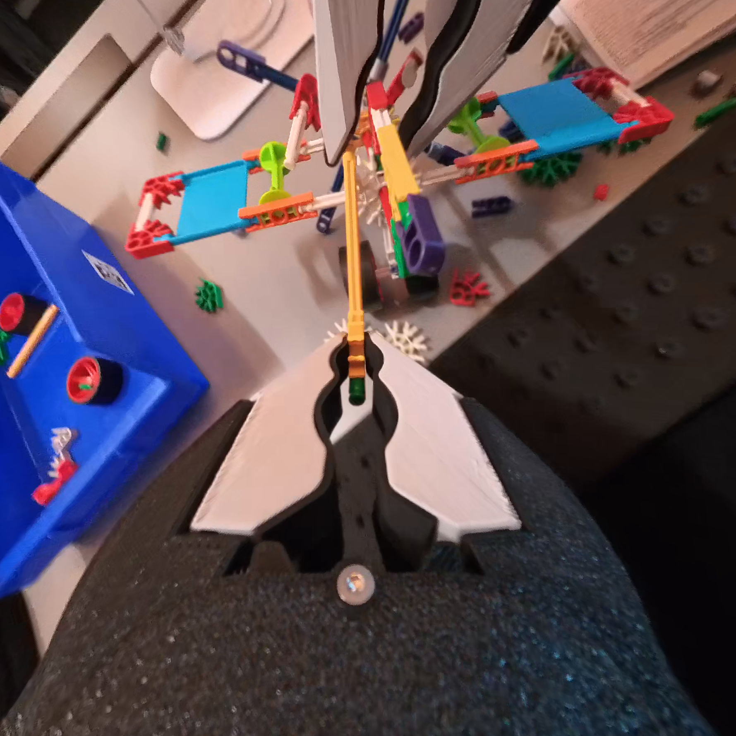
[request] I want to know how far the surface at (x=447, y=5) is from the camera.
A: 13.3 cm
B: 28.7 cm
[reply] A
[request] Which one is farther, camera-wise: the surface at (x=408, y=493) or the surface at (x=351, y=312)?
A: the surface at (x=351, y=312)
B: the surface at (x=408, y=493)
[reply] A
[request] distance camera the surface at (x=388, y=173)
A: 11.0 cm
B: 6.3 cm
[reply] A
[request] The surface at (x=471, y=4) is how far from the camera?
A: 7.1 cm
B: 11.4 cm
C: 18.4 cm
[reply] B
